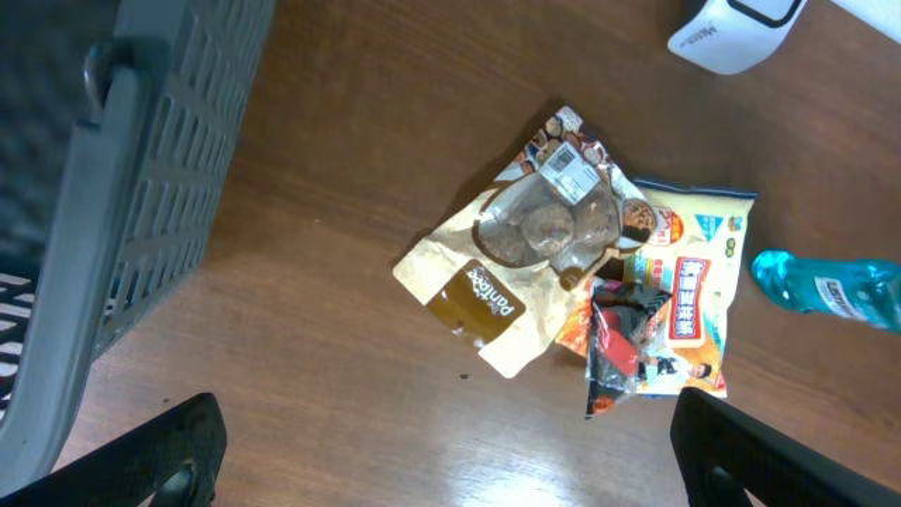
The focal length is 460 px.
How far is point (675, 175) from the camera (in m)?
0.483
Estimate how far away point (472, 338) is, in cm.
43.0
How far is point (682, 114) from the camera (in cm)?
47.9
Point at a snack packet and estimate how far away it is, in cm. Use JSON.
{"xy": [496, 272], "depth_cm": 41.7}
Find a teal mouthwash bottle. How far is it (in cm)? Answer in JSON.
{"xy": [849, 289], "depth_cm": 39.8}
